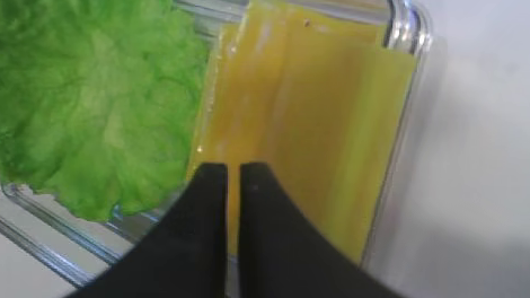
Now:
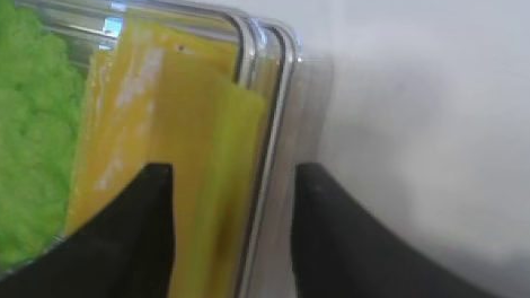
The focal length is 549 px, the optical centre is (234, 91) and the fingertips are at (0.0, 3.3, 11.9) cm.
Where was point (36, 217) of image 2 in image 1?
[157, 172]
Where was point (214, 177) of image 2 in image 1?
[355, 144]
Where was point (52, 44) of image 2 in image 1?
[179, 18]
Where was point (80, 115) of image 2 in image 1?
[203, 83]
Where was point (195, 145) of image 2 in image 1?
[330, 115]
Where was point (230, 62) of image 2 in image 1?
[377, 33]
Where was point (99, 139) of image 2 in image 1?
[224, 104]
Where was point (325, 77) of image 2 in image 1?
[439, 60]
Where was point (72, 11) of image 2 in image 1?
out of view
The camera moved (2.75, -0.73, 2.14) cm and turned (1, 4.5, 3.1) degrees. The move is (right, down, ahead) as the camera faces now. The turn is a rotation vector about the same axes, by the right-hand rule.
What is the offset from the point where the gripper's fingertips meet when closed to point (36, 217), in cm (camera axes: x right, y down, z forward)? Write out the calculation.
Same point in image 1: (157, 172)
Lens distortion: small
Without the rotation = (157, 172) rotated by (-1, -4.5, -3.1) degrees = (117, 188)
Shift in x = 117 − 36 = 81 px
Pixels from centre = 117 − 234 = -117 px
Depth = (focal length × move right − pixels from centre × move ahead) ÷ shift = (549 × 2.75 − (-117) × 2.14) ÷ 81 = (1509.75 − (-250.38)) ÷ 81 = 1760.13 ÷ 81 = 21.7 cm
Right of the camera = (x − centre x) × depth ÷ focal length = (36 − 234) × 21.7 ÷ 549 = -7.8 cm
Down from the camera = (y − centre y) × depth ÷ focal length = (217 − 91) × 21.7 ÷ 549 = 5.0 cm
Offset = (right, down, depth) − fingertips = (-7.8, 5.0, 21.7) − (0.0, 3.3, 11.9) = (-7.8, 1.7, 9.8) cm
Is that point where the fingertips would close? no
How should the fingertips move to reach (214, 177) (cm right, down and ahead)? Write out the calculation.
Same point in image 1: (355, 144)
Lens distortion: small
Without the rotation = (355, 144) rotated by (-1, -4.5, -3.1) degrees = (314, 147)
Shift in x = 314 − 214 = 100 px
Pixels from centre = 314 − 234 = 80 px
Depth = (focal length × move right − pixels from centre × move ahead) ÷ shift = (549 × 2.75 − 80 × 2.14) ÷ 100 = (1509.75 − 171.2) ÷ 100 = 1338.55 ÷ 100 = 13.4 cm
Right of the camera = (x − centre x) × depth ÷ focal length = (214 − 234) × 13.4 ÷ 549 = -0.5 cm
Down from the camera = (y − centre y) × depth ÷ focal length = (177 − 91) × 13.4 ÷ 549 = 2.1 cm
Offset = (right, down, depth) − fingertips = (-0.5, 2.1, 13.4) − (0.0, 3.3, 11.9) = (-0.5, -1.2, 1.5) cm
Is that point where the fingertips would close? no
